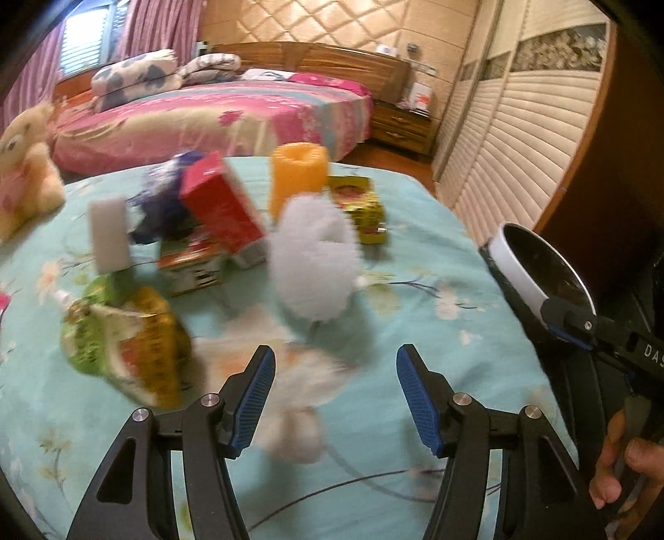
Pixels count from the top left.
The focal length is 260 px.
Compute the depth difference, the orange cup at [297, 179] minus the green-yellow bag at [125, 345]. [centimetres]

approximately 9.7 centimeters

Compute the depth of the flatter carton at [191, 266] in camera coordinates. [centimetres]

approximately 17.2 centimeters

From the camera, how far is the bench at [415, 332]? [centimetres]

approximately 20.5 centimeters

